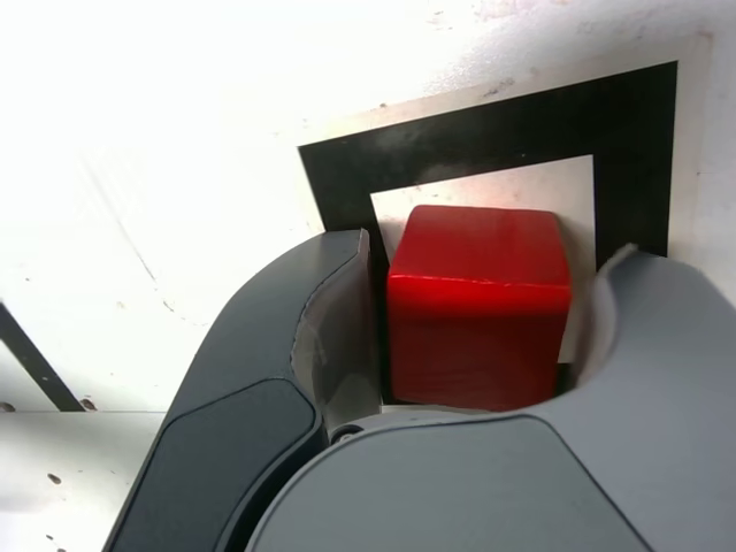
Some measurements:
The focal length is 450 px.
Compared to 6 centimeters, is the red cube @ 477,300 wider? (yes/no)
no
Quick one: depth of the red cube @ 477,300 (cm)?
10.0
